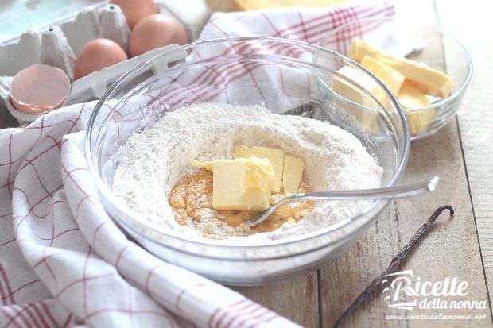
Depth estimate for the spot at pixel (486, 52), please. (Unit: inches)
37.0 in
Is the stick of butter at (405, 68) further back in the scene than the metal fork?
yes
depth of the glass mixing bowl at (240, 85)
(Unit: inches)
33.7 in
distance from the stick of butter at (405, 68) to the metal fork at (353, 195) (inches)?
8.5 in
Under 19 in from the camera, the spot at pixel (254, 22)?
no
